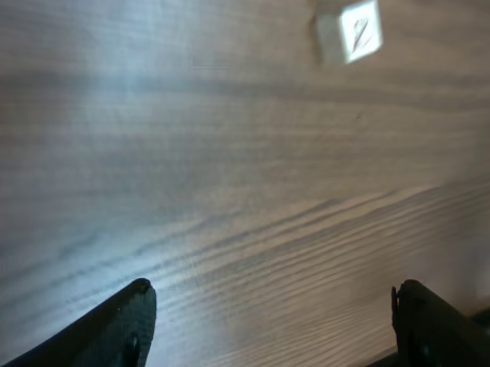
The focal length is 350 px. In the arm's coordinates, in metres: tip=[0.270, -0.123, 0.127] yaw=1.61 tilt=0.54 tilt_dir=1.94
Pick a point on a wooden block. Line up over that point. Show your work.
Wooden block: at (350, 30)
Going straight down, the gripper lands at: (159, 173)
Offset right in the picture ≈ 0.118 m
Offset up in the picture ≈ 0.085 m
Picture right, in the arm's axes = (cos(yaw), sin(yaw)) = (cos(1.61), sin(1.61)) = (-0.039, 0.999)
Picture up, in the arm's axes = (-sin(yaw), cos(yaw)) = (-0.999, -0.039)
Move = offset right × picture right + offset up × picture up = 0.118 × (-0.039, 0.999) + 0.085 × (-0.999, -0.039) = (-0.090, 0.115) m
Target = tip + move = (0.270, -0.123) + (-0.090, 0.115) = (0.180, -0.008) m
Length of the move = √((-0.090)² + 0.115²) = 0.146 m
Lined up already (within 0.02 m)? 0.146 ≥ 0.02, so no
